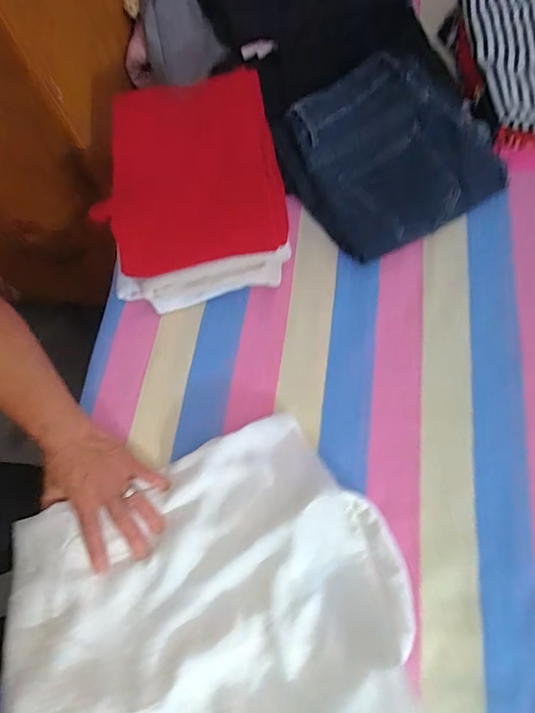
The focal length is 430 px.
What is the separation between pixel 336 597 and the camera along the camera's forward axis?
1.318 feet

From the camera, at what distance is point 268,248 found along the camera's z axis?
491 millimetres

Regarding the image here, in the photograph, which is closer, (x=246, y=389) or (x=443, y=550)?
(x=443, y=550)

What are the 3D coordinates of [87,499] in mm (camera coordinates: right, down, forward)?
(-190, 151, 449)

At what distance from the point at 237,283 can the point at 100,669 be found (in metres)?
0.42

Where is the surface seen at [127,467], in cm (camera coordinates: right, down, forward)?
(-15.4, 12.1, 46.6)

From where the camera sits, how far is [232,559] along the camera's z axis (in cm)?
42.2

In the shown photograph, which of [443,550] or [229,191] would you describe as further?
[229,191]

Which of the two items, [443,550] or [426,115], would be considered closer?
[443,550]

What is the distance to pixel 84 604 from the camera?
16.65 inches

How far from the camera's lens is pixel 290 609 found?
0.40m

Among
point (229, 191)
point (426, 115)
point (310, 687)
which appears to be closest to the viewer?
point (310, 687)

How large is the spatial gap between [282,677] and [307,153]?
57.5cm

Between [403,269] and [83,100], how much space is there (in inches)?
22.74

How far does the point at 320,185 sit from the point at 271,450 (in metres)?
0.35

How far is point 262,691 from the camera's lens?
0.39 metres

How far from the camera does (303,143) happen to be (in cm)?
53.9

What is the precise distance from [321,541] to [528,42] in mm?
707

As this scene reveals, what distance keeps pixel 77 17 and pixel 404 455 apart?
0.71 meters

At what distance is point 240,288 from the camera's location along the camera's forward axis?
0.53 meters

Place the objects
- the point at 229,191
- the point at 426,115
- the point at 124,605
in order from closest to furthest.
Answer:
the point at 124,605 → the point at 229,191 → the point at 426,115

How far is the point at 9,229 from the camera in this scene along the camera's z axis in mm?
804

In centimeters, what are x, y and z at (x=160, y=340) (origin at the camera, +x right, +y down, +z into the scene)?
(-13.7, -2.1, 54.5)
